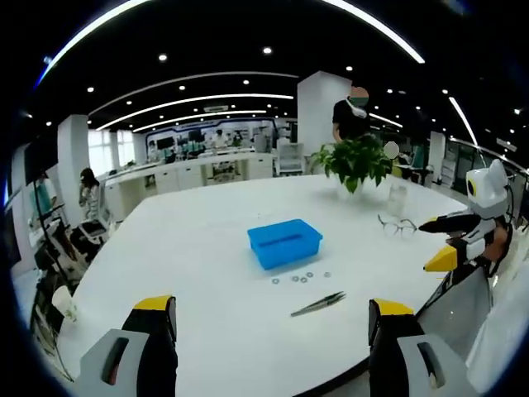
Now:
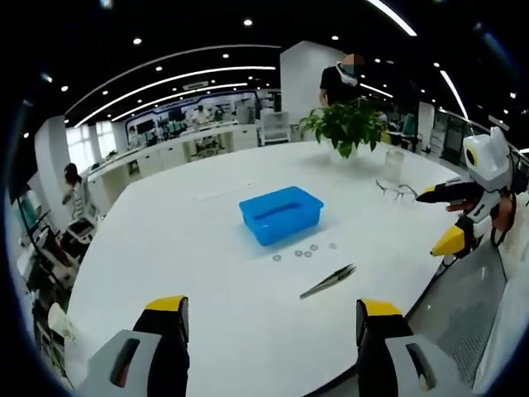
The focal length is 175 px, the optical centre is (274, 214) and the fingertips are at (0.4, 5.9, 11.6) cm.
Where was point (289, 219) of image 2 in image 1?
[291, 248]
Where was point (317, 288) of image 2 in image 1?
[307, 310]
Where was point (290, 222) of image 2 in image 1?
[291, 250]
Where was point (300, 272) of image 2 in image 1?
[295, 295]
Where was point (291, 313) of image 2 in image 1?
[284, 329]
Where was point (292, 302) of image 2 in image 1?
[285, 319]
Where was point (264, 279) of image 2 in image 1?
[262, 297]
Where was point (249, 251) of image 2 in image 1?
[251, 273]
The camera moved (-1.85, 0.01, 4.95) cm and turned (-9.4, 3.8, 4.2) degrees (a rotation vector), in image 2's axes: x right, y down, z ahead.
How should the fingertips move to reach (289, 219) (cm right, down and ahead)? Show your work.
Match in image 1: (291, 248)
Lens distortion: small
Without the rotation = (291, 248) rotated by (9.4, -3.8, -4.2) degrees = (280, 218)
Parallax in x = 280 − 289 = -9 px, too small to triangulate
Depth ≈ 36.3 cm
Right of the camera = (x − centre x) × depth / focal length = (289 − 274) × 36.3 / 175 = 3.1 cm
Down from the camera = (y − centre y) × depth / focal length = (219 − 214) × 36.3 / 175 = 1.0 cm
From the fingertips = (right, down, depth) − fingertips = (3.1, 1.0, 36.3) − (0.4, 5.9, 11.6) = (2.7, -4.9, 24.7) cm
Between the fingers? no
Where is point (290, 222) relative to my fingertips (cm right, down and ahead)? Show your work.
Match in image 1: (291, 250)
Lens distortion: small
Without the rotation = (291, 250) rotated by (9.4, -3.8, -4.2) degrees = (281, 220)
Parallax in x = 281 − 290 = -9 px, too small to triangulate
Depth ≈ 36.8 cm
Right of the camera ≈ 3.3 cm
Down from the camera ≈ 1.5 cm
From the fingertips = (right, down, depth) − fingertips = (3.3, 1.5, 36.8) − (0.4, 5.9, 11.6) = (2.9, -4.4, 25.2) cm
Between the fingers? no
